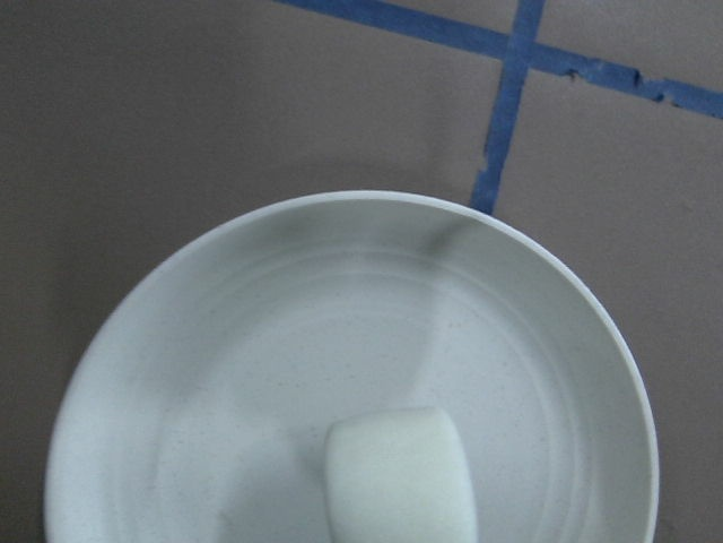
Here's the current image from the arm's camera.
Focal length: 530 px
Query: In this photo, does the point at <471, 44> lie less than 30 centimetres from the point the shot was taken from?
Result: Yes.
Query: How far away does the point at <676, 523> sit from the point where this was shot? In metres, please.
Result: About 0.210 metres.
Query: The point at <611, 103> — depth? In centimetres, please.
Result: About 20.3 centimetres.
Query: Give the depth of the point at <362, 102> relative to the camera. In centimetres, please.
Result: About 19.6 centimetres.
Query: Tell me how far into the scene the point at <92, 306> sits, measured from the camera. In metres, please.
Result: About 0.194 metres.
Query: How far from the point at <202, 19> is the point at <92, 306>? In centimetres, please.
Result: About 11.3 centimetres.
